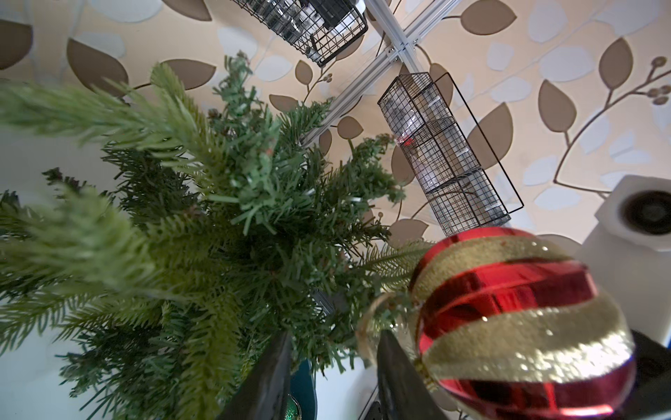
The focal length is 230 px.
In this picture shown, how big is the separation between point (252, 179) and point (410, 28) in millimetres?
701

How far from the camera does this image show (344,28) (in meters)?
0.30

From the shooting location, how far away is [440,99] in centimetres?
58.7

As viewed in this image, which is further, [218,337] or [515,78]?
[515,78]

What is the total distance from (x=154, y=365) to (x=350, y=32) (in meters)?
0.37

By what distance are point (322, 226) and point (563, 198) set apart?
0.63 m

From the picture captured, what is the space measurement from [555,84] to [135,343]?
767 mm

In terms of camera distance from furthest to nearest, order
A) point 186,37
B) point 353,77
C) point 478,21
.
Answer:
point 353,77
point 478,21
point 186,37

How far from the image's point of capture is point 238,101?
0.319 feet

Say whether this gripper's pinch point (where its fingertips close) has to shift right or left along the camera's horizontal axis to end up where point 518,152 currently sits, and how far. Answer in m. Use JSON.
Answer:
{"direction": "right", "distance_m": 0.423}

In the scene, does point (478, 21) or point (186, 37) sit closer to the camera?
point (186, 37)

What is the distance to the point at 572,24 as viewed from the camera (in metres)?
0.47

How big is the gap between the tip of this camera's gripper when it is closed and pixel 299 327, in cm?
4.6

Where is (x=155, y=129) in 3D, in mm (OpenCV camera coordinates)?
(-58, -24, 76)

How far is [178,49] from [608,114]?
81.2cm

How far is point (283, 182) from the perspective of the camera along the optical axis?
0.12 meters

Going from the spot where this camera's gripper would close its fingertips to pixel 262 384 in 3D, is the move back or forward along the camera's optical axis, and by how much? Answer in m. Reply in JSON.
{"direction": "back", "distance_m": 0.029}

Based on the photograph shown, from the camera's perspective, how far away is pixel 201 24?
38.9 centimetres

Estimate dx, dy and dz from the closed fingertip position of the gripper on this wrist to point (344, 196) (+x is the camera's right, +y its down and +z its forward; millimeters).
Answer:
(5, -56, 25)

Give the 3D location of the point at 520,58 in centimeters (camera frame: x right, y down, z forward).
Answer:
(41.3, -31.3, 51.9)

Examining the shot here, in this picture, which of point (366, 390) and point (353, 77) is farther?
point (353, 77)

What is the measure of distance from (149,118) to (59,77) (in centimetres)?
48.7

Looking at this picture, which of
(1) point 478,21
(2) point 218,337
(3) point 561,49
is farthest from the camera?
(1) point 478,21

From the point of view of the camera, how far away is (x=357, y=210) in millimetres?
122

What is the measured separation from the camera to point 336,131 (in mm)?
805

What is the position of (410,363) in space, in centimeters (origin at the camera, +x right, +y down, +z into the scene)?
(2.4, 4.6, 7.5)

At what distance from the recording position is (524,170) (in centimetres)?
53.5
